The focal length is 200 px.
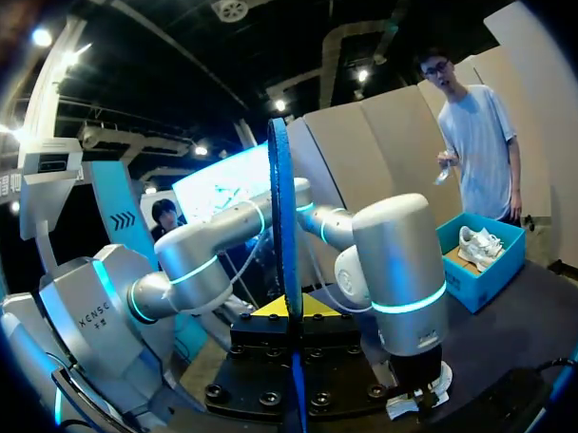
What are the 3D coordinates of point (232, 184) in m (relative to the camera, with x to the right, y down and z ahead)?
(-0.533, -0.301, 1.819)

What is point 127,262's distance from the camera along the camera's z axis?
0.424 metres

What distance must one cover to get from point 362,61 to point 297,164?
12.201 feet

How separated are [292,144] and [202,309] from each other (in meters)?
1.786

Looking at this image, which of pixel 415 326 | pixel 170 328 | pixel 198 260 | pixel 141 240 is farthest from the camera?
pixel 141 240

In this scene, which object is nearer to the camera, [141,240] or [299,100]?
[141,240]

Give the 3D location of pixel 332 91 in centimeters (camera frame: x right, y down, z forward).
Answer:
(96.7, -289.8, 389.7)

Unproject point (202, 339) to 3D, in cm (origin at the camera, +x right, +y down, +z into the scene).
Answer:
(-121.7, 167.7, 218.3)

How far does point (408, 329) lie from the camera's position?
159 mm

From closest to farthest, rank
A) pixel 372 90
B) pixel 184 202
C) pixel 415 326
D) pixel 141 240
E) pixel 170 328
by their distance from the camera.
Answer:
pixel 415 326
pixel 170 328
pixel 184 202
pixel 141 240
pixel 372 90

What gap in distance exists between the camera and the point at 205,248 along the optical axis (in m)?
0.377

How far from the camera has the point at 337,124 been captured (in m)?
1.776

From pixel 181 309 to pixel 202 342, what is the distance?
2539 millimetres

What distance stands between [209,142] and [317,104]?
2693 mm

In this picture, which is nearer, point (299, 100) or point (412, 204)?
point (412, 204)

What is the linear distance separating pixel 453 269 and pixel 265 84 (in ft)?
14.481

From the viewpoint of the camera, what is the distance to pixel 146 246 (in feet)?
6.842

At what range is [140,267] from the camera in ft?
1.507

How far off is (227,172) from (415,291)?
6.102 feet

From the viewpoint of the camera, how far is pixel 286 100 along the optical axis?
4.091 m

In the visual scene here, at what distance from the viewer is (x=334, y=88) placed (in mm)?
3964

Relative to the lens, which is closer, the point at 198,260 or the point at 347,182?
the point at 198,260

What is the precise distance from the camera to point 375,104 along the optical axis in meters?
1.788
